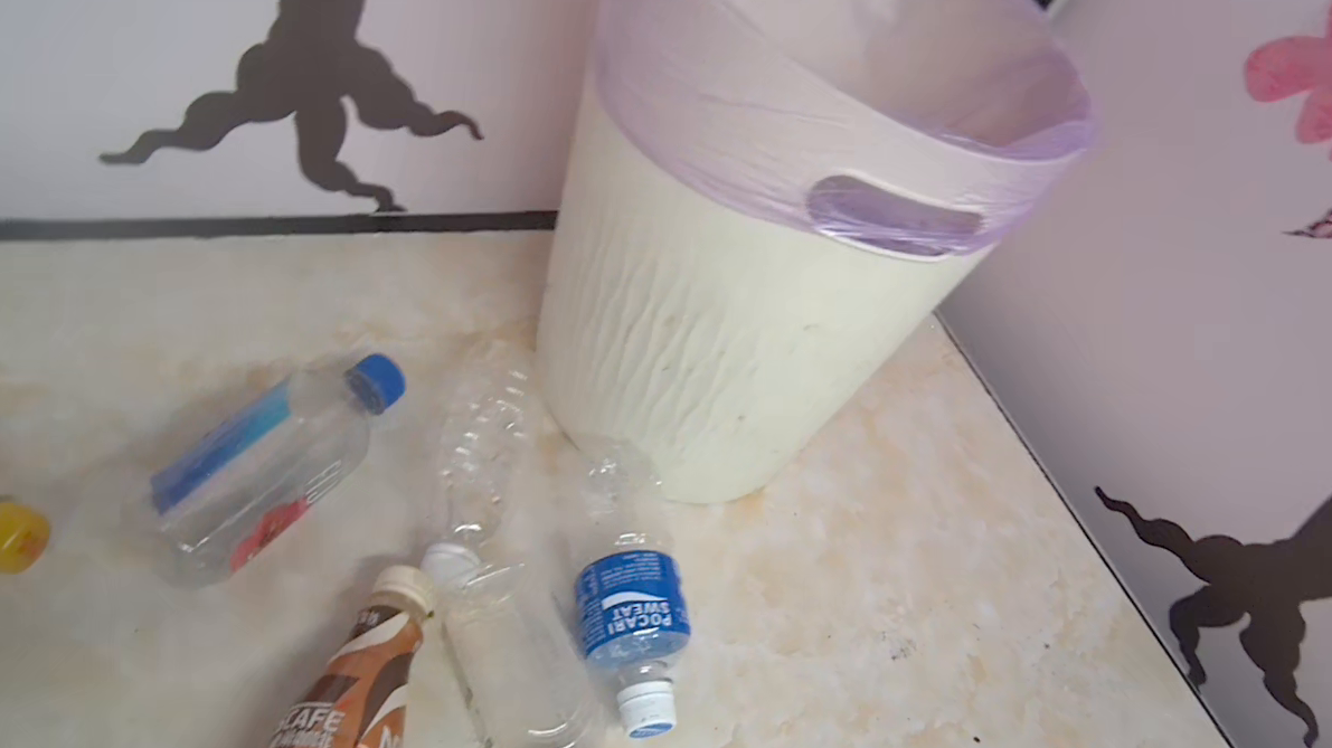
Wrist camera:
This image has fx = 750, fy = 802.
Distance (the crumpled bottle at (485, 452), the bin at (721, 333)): 19 cm.
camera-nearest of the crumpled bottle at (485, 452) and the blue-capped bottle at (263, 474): The blue-capped bottle.
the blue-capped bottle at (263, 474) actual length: 15 cm.
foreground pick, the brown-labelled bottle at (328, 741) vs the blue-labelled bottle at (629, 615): The brown-labelled bottle.
